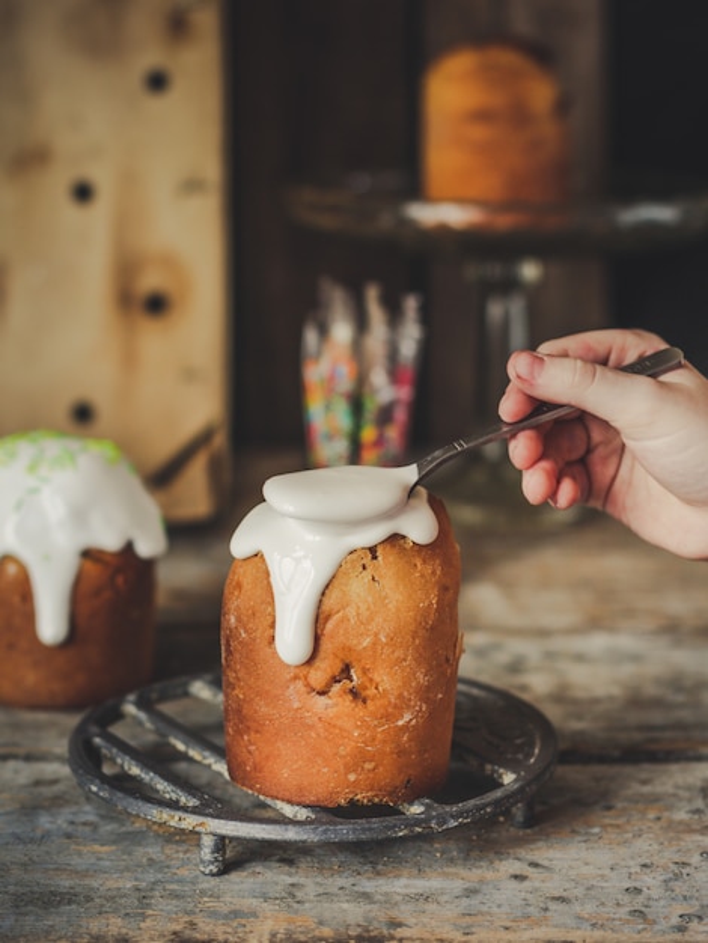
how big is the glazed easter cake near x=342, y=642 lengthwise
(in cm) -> The span of the glazed easter cake near x=342, y=642 along its longest direction is 11.6 centimeters.
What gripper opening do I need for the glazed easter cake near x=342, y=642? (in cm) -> Measured across, the glazed easter cake near x=342, y=642 comes to 8.2 centimeters.
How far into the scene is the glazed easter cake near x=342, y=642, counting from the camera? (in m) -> Measured from the camera, the glazed easter cake near x=342, y=642 is 0.725 meters away.
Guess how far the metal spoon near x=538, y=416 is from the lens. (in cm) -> In camera coordinates, the metal spoon near x=538, y=416 has a depth of 76.8 centimeters.
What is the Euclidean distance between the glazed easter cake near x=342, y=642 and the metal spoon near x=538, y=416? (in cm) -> The metal spoon near x=538, y=416 lies at a distance from the glazed easter cake near x=342, y=642 of about 11.3 centimeters.
